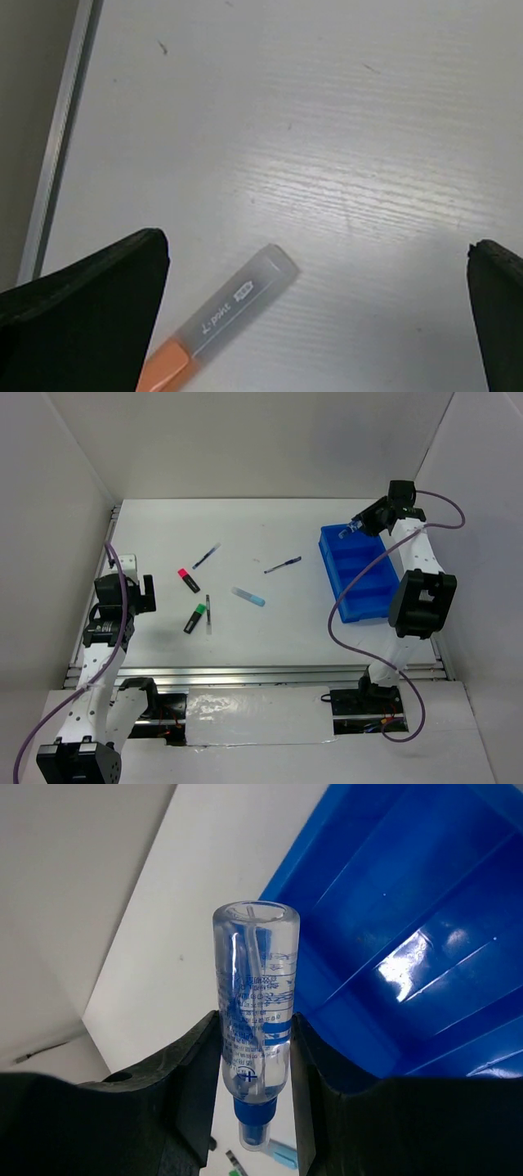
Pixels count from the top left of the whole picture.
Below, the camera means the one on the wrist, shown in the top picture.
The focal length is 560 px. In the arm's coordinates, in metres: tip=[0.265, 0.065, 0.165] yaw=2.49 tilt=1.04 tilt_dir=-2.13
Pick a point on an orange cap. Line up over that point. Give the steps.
Orange cap: at (166, 375)
Spot straight below the gripper: (370, 259)
Gap right in the image ≈ -0.108 m
Gap up in the image ≈ -0.062 m
Image right, in the arm's axes = (cos(yaw), sin(yaw)) = (cos(2.49), sin(2.49)) = (-0.795, 0.606)
Image up, in the arm's axes = (-sin(yaw), cos(yaw)) = (-0.606, -0.795)
Move = gap right · image right + gap up · image up = -0.108 · (-0.795, 0.606) + (-0.062) · (-0.606, -0.795) = (0.123, -0.016) m
New position = tip + move = (0.265, 0.065) + (0.123, -0.016) = (0.388, 0.049) m
Length of the move = √(0.123² + (-0.016)²) = 0.124 m
Already lined up (within 0.02 m)? 0.124 ≥ 0.02, so no
